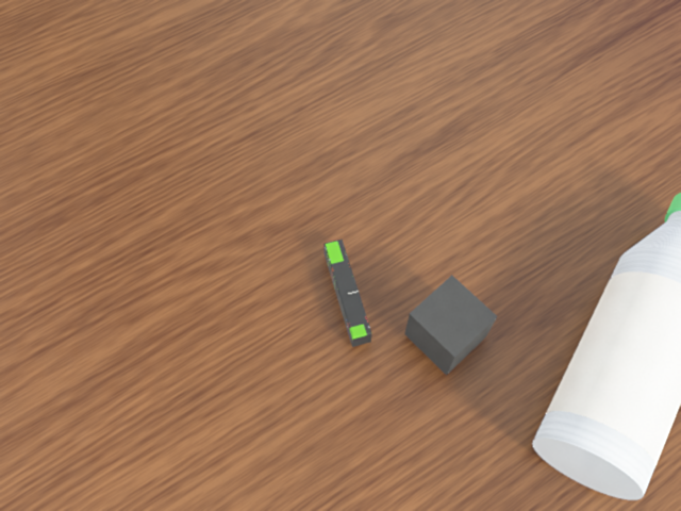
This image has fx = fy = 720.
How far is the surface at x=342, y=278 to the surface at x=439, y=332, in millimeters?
66 mm
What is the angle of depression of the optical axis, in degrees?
64°
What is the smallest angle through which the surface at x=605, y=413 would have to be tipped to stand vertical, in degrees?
75°
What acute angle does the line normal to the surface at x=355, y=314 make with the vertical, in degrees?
0°
